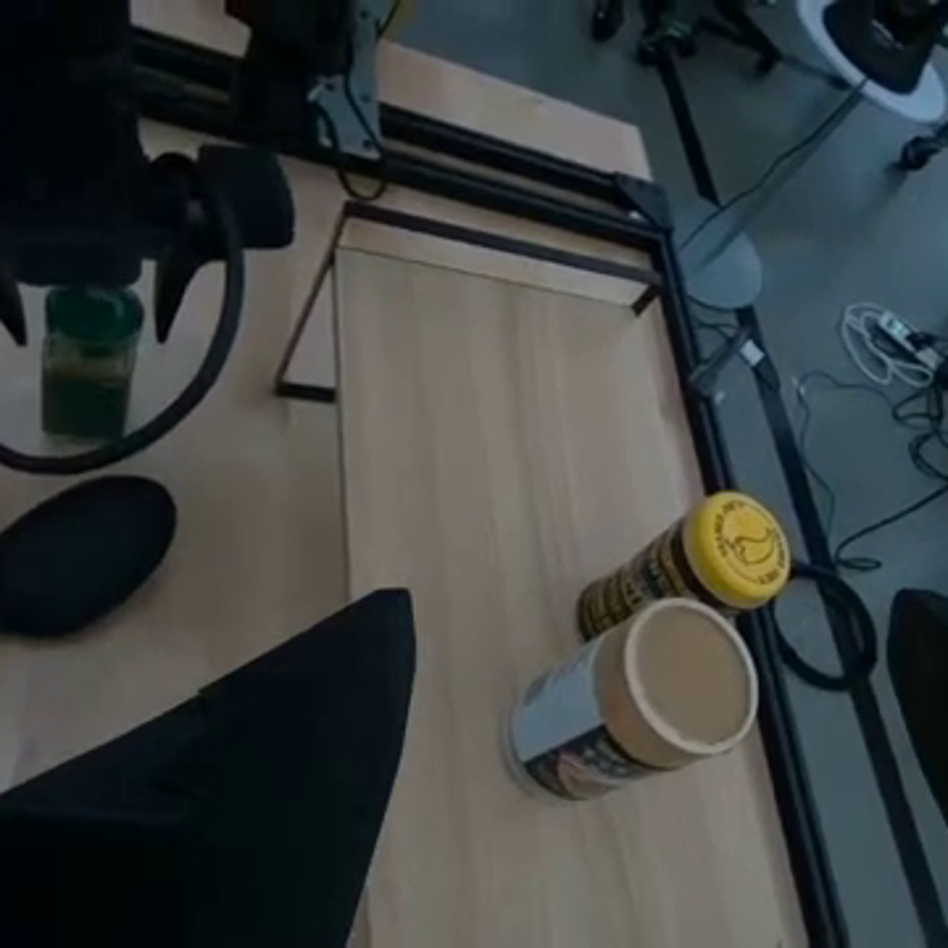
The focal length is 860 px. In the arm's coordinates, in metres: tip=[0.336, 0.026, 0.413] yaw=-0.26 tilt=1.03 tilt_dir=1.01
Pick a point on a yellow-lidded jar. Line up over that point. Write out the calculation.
Yellow-lidded jar: at (717, 562)
Spot straight below the gripper: (210, 943)
Error right in the image ≈ 0.138 m
Error up in the image ≈ 0.125 m
Image right, in the arm's axes = (cos(yaw), sin(yaw)) = (cos(-0.26), sin(-0.26)) = (0.966, -0.257)
Image up, in the arm's axes = (-sin(yaw), cos(yaw)) = (0.257, 0.966)
Move = error right * image right + error up * image up = 0.138 * (0.966, -0.257) + 0.125 * (0.257, 0.966) = (0.165, 0.085) m
Goal = tip + move = (0.336, 0.026) + (0.165, 0.085) = (0.501, 0.111) m
Distance to move = sqrt(0.165^2 + 0.085^2) = 0.186 m
Lined up before moving (within 0.02 m)? 0.186 >= 0.02, so no
